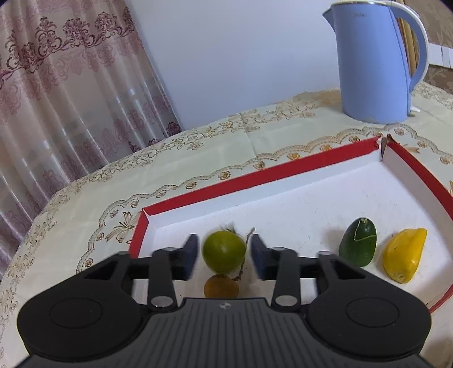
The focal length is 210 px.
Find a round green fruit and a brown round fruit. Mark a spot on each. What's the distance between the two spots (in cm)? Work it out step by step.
Round green fruit: pixel (224, 248), depth ≈ 13.9 cm
Brown round fruit: pixel (219, 286), depth ≈ 14.0 cm
Offset across the image ≈ 3.0 cm
Depth offset = 14.0 − 13.9 = 0.1 cm
Distance = √(offset across the image² + depth offset²) = √(3.0² + 0.1²) = 3.0 cm
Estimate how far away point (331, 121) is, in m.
0.347
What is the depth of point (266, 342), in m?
0.044
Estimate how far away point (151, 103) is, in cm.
112.5
